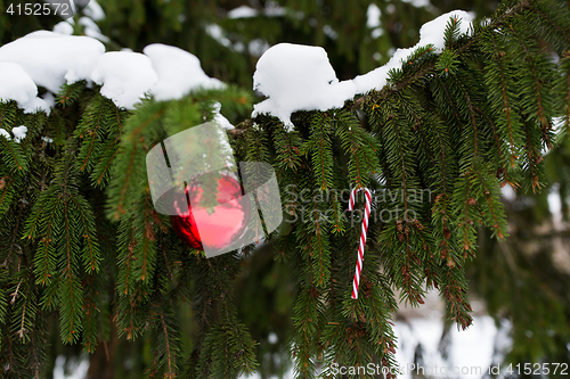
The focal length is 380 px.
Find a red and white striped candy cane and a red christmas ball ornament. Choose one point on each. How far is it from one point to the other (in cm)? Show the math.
Red and white striped candy cane: pixel (361, 236), depth ≈ 41.9 cm
Red christmas ball ornament: pixel (208, 219), depth ≈ 38.7 cm
Gap in the image plane ≈ 16.6 cm
Depth gap = 41.9 - 38.7 = 3.2 cm
Distance = √(gap in the image plane² + depth gap²) = √(16.6² + 3.2²) = 16.9 cm
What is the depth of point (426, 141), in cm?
42.7
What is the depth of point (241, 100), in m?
0.32
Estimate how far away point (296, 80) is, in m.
0.44
